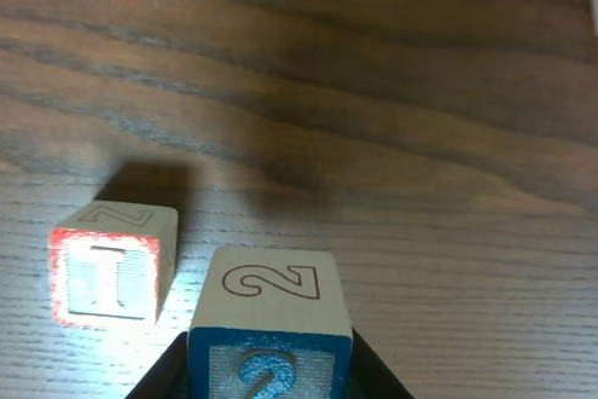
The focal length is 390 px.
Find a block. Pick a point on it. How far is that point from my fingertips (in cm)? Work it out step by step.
Where the fingertips would meet: pixel (258, 359), depth: about 9.5 cm
Block: pixel (270, 333), depth: about 7.3 cm
Forward = object depth - fingertip depth = 7.3 - 9.5 = -2.2 cm
Right of the fingertips: about 0.2 cm
Down from the fingertips: about -1.3 cm
Total distance = sqrt(forward^2 + right^2 + down^2) = sqrt((-2.2)^2 + 0.2^2 + (-1.3)^2) = 2.6 cm
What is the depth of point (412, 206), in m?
0.140
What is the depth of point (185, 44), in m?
0.122
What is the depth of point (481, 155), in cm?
13.6
